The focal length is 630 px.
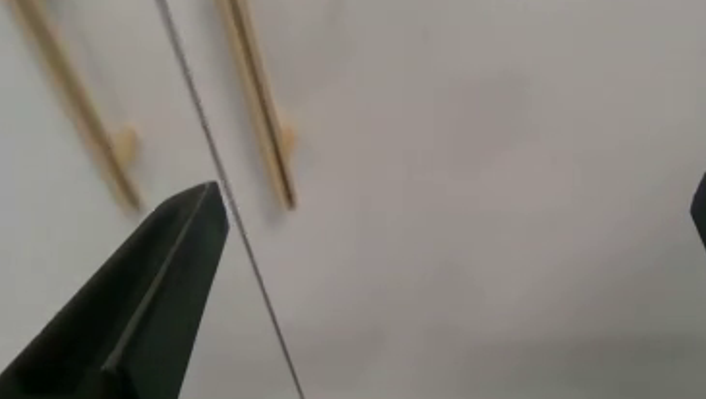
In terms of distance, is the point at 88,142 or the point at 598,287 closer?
the point at 88,142

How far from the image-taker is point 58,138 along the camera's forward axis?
32.8cm

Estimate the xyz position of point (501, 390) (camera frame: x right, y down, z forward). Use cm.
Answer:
(13.1, 16.6, 52.9)

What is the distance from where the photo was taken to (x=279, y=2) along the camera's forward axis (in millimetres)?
259

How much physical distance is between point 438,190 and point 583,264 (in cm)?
11.8

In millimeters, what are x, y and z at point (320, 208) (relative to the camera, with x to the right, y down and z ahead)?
(-17, 5, 354)

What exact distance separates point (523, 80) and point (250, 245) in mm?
193

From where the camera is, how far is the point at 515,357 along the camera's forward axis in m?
0.482

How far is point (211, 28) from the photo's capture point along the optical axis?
0.885 ft

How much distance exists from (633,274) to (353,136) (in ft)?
0.700

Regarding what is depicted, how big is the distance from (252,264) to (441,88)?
0.589 feet

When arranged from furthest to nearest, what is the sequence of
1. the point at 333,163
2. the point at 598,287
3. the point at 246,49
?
the point at 598,287, the point at 333,163, the point at 246,49

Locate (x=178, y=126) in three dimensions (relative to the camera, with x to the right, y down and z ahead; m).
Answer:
(-0.083, -0.035, 0.316)

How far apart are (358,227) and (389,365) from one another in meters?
0.177

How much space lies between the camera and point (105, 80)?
0.297 metres

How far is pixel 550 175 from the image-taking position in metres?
0.324

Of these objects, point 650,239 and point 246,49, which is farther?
point 650,239

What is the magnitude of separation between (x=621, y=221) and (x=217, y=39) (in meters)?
0.240

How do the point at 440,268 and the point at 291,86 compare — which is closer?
the point at 291,86

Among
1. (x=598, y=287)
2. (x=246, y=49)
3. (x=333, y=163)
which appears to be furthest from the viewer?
(x=598, y=287)

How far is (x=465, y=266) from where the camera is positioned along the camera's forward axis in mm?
390

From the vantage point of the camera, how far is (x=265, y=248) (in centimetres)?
38.6

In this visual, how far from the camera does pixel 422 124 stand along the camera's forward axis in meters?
0.304
